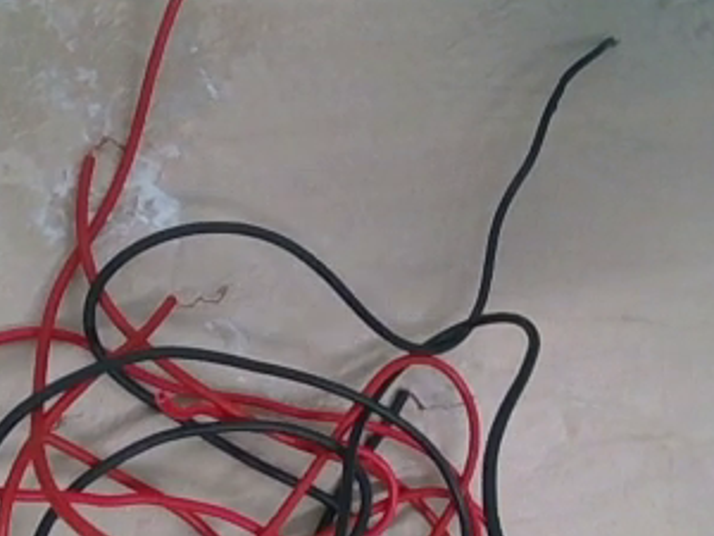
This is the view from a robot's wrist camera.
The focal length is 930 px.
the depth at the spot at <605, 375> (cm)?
It's roughly 33.9 cm from the lens.
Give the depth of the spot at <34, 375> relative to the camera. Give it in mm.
I'd estimate 236 mm.
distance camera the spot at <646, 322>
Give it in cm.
The depth is 35.5 cm.
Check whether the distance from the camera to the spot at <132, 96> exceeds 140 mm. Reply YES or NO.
YES
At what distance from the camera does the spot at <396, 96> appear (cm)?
32.2 cm.
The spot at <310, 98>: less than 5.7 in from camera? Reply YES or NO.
NO
